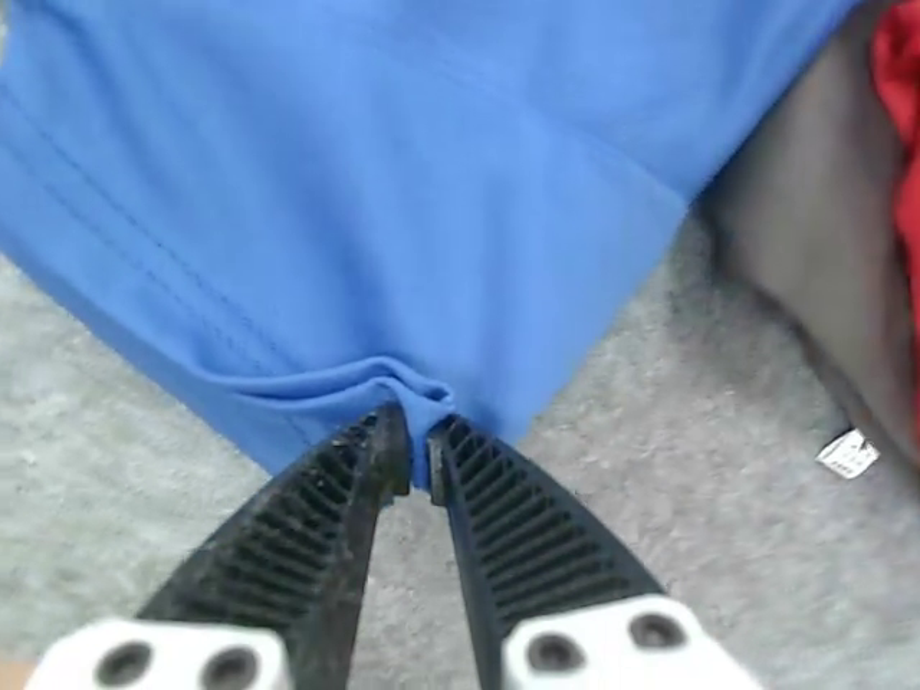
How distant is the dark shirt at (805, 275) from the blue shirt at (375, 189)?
9.5 centimeters

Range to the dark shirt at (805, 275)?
14.4 centimeters

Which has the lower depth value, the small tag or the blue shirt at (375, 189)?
the blue shirt

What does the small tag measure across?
1.4 centimeters

